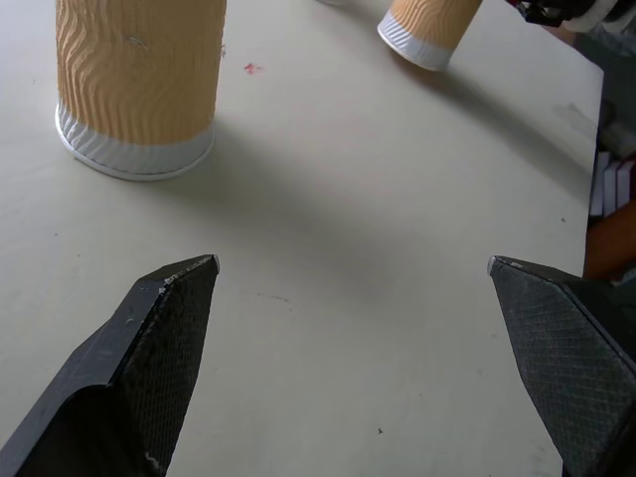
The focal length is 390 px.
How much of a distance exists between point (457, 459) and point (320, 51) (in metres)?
0.285

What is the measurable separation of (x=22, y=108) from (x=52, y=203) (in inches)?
2.28

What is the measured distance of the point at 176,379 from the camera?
7.4 cm

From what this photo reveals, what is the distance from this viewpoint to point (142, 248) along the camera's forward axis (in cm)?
16.1

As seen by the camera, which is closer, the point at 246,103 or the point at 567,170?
the point at 246,103

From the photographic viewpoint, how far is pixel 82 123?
16.3 cm

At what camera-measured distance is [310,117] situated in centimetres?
25.3

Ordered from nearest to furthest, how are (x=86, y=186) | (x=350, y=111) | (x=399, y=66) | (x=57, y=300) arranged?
1. (x=57, y=300)
2. (x=86, y=186)
3. (x=350, y=111)
4. (x=399, y=66)

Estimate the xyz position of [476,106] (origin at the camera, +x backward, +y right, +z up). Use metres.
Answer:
(-0.357, 0.145, 0.123)

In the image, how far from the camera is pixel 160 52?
0.148m

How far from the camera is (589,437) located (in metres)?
0.063

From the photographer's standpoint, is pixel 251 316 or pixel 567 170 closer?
pixel 251 316

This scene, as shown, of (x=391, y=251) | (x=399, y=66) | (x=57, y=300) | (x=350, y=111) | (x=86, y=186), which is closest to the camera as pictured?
(x=57, y=300)

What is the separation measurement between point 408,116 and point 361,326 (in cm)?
18.7

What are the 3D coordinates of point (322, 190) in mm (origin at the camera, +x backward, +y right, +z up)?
(-219, 2, 28)

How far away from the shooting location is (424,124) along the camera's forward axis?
30.2cm

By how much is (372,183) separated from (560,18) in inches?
9.11

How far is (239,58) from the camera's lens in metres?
0.261

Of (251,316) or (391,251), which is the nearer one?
(251,316)

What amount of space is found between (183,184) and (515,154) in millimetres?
277

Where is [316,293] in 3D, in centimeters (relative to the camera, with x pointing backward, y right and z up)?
(-17.9, -0.1, -2.4)

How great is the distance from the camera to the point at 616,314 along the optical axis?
0.220 feet

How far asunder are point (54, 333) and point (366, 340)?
0.120 meters
